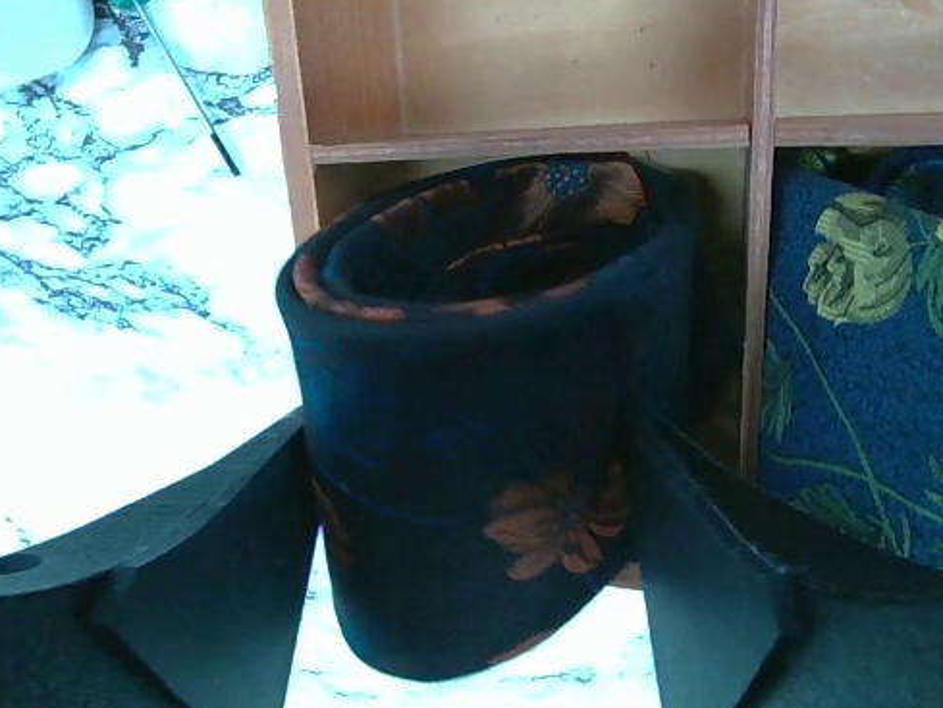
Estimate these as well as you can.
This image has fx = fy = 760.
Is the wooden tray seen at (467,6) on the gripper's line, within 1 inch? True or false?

false

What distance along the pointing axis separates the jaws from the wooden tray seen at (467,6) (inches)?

~3.4 inches

